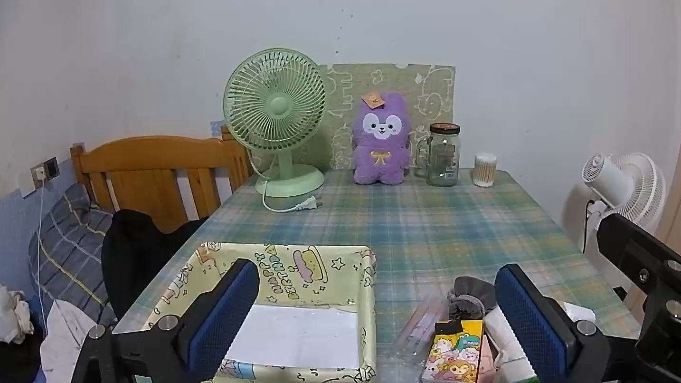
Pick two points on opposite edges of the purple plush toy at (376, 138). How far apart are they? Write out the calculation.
Real span ≈ 12.8 cm
Edge pixels: (354, 138), (408, 138)
Span in the image = 408 - 354 = 54 px
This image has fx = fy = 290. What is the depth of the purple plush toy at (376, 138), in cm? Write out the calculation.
Distance = focal length · real span / span in the image = 290 · 12.8 / 54 = 68.7 cm
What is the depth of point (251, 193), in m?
0.654
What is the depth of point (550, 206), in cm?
84.1
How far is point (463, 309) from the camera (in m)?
0.291
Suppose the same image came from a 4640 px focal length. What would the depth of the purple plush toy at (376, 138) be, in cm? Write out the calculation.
Distance = focal length · real span / span in the image = 4640 · 12.8 / 54 = 1099.9 cm
